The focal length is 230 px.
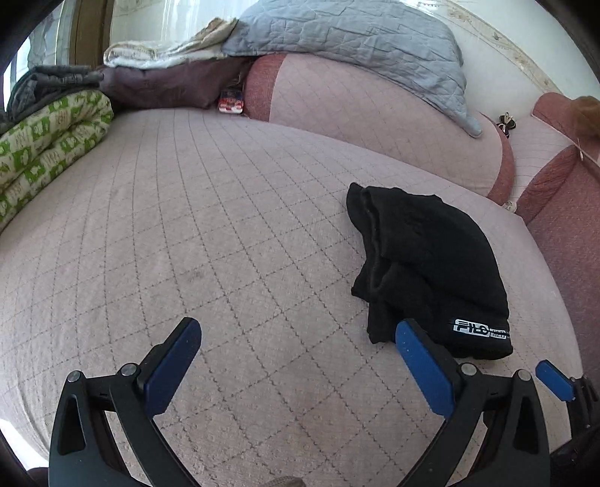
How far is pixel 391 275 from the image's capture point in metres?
0.162

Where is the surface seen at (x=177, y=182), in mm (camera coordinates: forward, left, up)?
(254, 152, 77)

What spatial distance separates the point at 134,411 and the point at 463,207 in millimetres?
505

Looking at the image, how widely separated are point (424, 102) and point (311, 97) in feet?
0.874

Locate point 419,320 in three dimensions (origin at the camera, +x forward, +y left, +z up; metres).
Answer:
(0.149, -0.089, -0.057)

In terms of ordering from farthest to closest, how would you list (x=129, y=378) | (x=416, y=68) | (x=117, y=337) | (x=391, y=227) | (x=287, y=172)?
(x=416, y=68) → (x=287, y=172) → (x=391, y=227) → (x=117, y=337) → (x=129, y=378)

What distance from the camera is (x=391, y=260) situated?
0.172 m

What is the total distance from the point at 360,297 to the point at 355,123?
43.1 cm

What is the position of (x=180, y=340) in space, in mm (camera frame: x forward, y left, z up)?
(82, 51, -40)

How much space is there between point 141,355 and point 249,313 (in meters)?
0.088

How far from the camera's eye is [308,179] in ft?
1.006

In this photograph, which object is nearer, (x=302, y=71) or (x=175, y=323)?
(x=175, y=323)

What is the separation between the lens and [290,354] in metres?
0.146

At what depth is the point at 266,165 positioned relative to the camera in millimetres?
313

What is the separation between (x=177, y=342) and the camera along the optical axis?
7.9cm

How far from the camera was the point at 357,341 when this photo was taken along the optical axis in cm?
16.2

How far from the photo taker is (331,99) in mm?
446

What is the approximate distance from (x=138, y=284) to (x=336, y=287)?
169mm

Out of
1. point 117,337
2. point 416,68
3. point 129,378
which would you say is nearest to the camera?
point 129,378

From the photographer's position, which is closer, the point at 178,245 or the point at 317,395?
the point at 317,395

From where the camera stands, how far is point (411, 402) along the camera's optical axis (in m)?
0.129

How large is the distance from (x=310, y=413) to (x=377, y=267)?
0.382 feet

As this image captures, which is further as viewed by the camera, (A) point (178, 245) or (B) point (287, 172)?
(B) point (287, 172)
